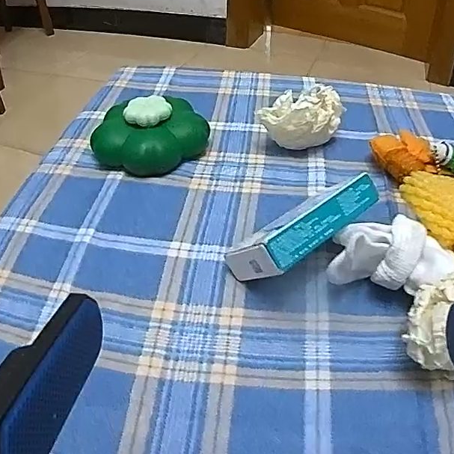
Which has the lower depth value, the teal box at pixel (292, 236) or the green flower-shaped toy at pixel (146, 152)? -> the teal box
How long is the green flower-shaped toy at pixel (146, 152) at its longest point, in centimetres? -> 9.4 centimetres
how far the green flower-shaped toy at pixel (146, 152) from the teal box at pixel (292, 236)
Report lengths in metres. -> 0.147 metres
